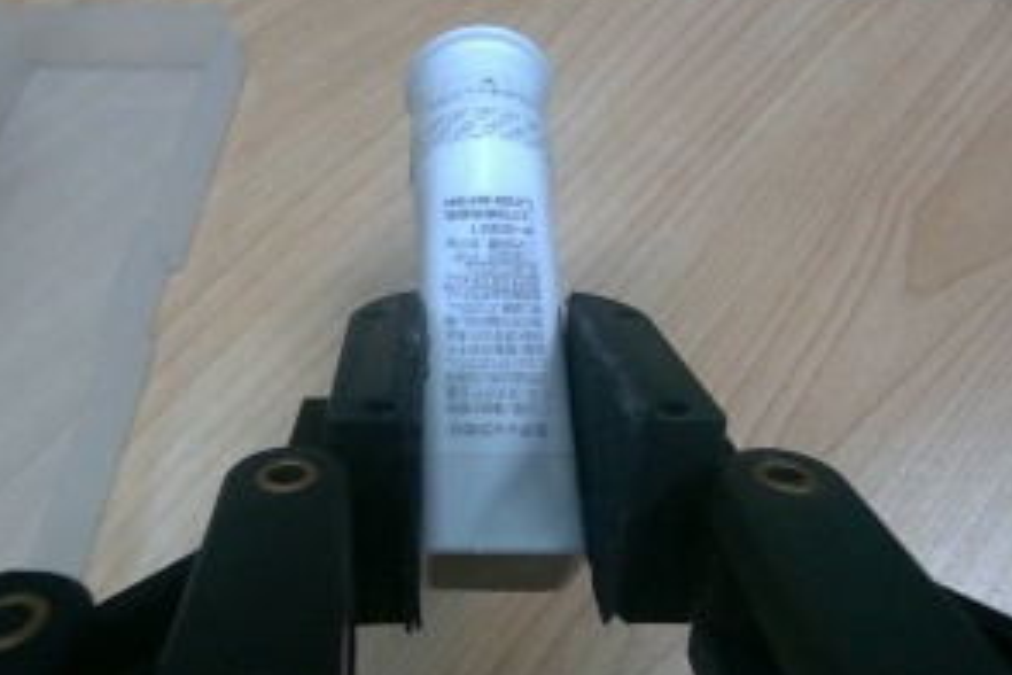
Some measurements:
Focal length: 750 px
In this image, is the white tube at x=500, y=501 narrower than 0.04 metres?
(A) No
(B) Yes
(B)
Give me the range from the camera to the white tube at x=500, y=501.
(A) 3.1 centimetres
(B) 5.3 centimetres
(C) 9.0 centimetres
(C)
